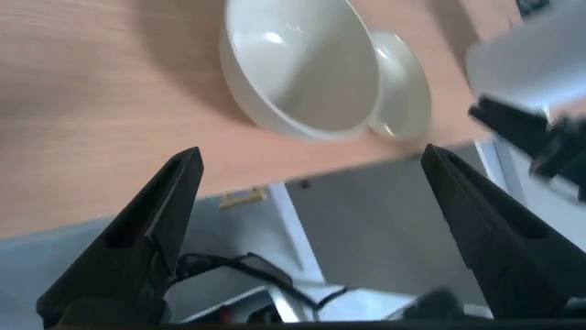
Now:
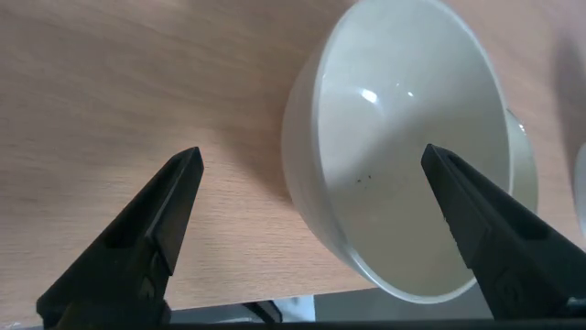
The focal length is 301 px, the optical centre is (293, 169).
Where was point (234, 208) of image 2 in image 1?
[209, 131]
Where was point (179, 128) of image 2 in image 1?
[158, 88]
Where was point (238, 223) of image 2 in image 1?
[215, 139]
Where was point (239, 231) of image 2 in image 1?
[217, 144]
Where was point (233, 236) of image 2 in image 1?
[214, 148]
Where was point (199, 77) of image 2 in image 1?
[159, 55]
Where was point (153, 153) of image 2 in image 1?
[147, 106]
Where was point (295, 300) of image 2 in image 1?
[268, 182]
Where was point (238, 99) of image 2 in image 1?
[189, 63]
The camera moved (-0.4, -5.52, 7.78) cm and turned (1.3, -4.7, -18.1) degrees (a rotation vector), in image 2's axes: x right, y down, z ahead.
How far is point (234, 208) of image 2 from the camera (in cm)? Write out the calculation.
In image 1: (209, 131)
Lens distortion: small
Corrected for the turn = (209, 131) rotated by (-1.3, 4.7, 18.1) degrees = (249, 119)
Parallax in y = 119 − 208 = -89 px
Pixels from centre = 119 − 169 = -50 px
Depth = (focal length × move down − pixels from centre × move ahead) ÷ parallax = (301 × (-5.52) − (-50) × 7.78) ÷ (-89) = (-1661.52 − (-389)) ÷ (-89) = -1272.52 ÷ (-89) = 14.3 cm
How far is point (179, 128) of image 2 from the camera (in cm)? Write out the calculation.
In image 1: (158, 88)
Lens distortion: small
Corrected for the turn = (158, 88) rotated by (-1.3, 4.7, 18.1) degrees = (216, 65)
Parallax in y = 65 − 128 = -63 px
Pixels from centre = 65 − 169 = -104 px
Depth = (focal length × move down − pixels from centre × move ahead) ÷ parallax = (301 × (-5.52) − (-104) × 7.78) ÷ (-63) = (-1661.52 − (-809.12)) ÷ (-63) = -852.4 ÷ (-63) = 13.5 cm
